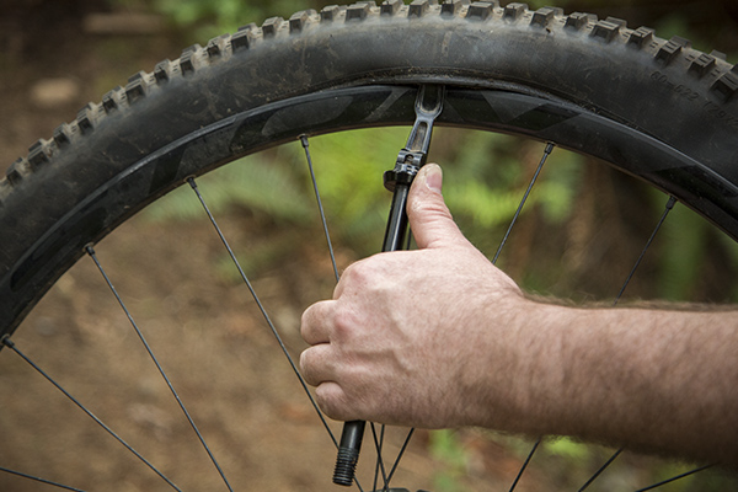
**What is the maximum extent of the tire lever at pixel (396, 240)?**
Approx. 8.7 in.

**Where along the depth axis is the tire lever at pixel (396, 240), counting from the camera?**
Approx. 20.8 in.

